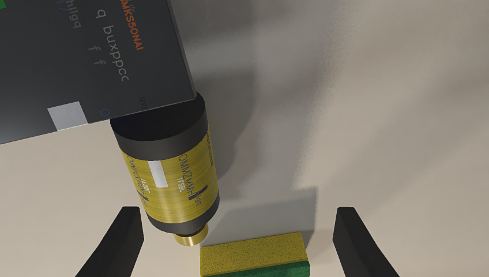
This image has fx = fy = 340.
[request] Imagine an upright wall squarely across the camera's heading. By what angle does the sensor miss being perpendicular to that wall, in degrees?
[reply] approx. 41 degrees
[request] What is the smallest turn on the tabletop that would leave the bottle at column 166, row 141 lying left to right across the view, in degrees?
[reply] approx. 87 degrees
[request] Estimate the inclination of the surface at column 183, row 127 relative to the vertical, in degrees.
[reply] approx. 1 degree
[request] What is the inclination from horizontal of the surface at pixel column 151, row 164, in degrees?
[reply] approx. 10 degrees
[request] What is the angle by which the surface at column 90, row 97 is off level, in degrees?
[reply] approx. 20 degrees
